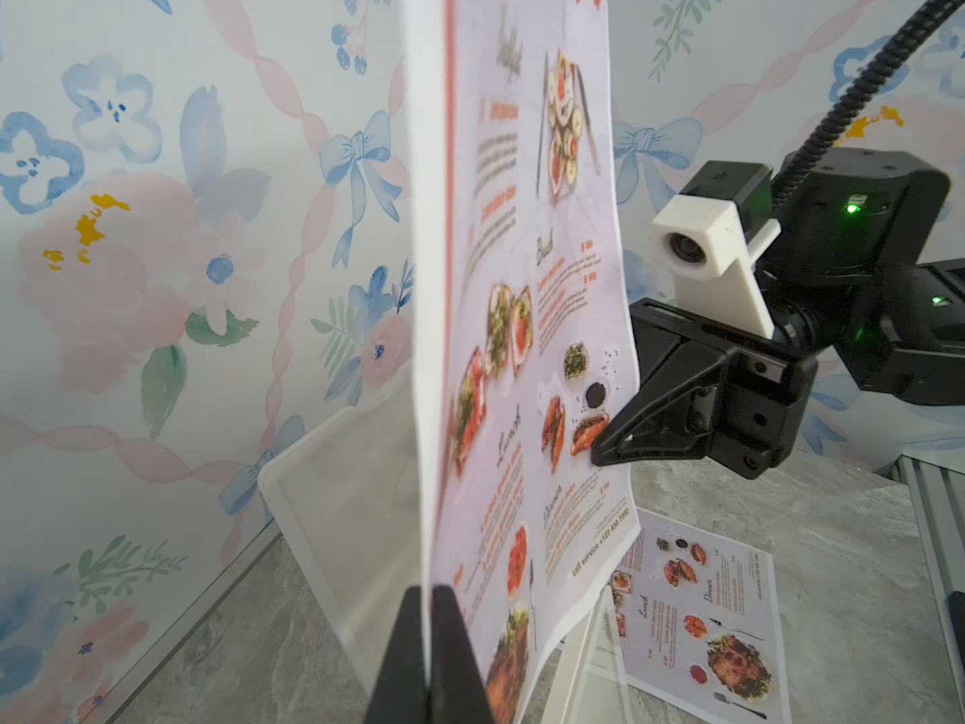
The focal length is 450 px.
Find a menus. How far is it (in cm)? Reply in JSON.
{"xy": [700, 630], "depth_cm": 49.5}
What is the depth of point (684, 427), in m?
0.252
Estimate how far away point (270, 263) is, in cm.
52.3
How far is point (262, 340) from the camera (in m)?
0.545
